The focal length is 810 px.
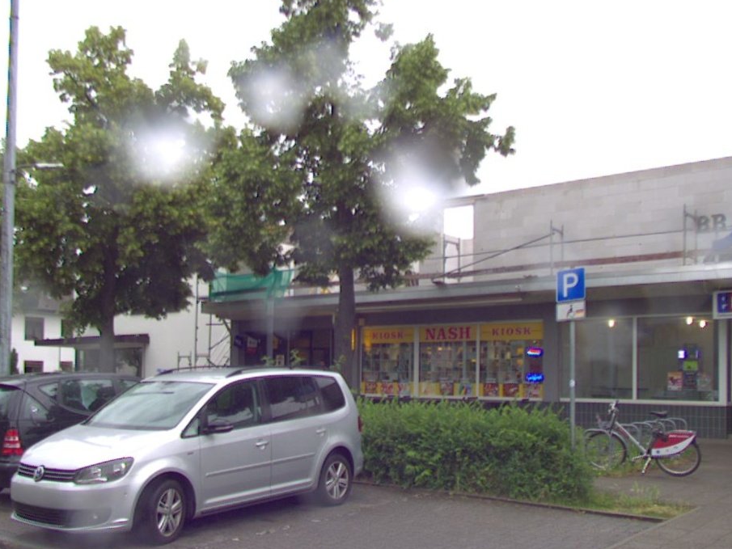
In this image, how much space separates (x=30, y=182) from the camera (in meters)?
19.9

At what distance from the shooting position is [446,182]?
618 inches

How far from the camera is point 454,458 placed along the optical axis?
1045 cm

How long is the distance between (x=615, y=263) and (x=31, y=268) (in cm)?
1446

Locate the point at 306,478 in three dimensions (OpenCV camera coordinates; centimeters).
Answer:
(-69, 228, 908)

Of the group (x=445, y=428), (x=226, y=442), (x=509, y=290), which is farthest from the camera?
(x=509, y=290)

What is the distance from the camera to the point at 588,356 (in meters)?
23.1

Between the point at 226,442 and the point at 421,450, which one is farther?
the point at 421,450

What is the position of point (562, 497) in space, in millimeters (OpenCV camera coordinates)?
(2370, 2626, 9732)

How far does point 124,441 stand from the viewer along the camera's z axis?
726cm

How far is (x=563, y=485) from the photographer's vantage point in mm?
9892

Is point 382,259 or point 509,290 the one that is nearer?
point 382,259

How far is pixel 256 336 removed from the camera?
27.9 metres

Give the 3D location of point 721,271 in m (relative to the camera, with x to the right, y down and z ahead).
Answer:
(7.50, -0.03, 17.79)

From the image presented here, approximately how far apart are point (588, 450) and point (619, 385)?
10.7 meters

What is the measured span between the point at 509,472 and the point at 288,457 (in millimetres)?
3035

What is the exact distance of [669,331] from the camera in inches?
913

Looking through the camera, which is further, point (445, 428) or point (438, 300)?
point (438, 300)

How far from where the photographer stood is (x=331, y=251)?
1696cm

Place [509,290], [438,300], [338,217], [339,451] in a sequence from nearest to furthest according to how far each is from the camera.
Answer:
[339,451]
[338,217]
[509,290]
[438,300]

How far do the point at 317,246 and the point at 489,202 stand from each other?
522 cm

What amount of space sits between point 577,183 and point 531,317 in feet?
11.5

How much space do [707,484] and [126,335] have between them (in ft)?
100
